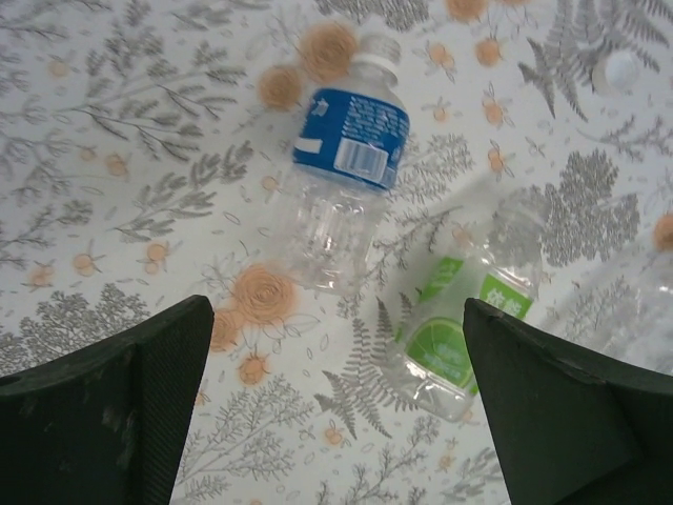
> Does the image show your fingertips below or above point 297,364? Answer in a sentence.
The fingertips appear above point 297,364 in the image.
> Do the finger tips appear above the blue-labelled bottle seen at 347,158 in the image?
No.
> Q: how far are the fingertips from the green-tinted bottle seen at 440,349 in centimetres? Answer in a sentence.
That's about 13.4 centimeters.
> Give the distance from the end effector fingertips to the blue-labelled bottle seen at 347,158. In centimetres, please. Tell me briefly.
Approximately 10.9 centimeters.
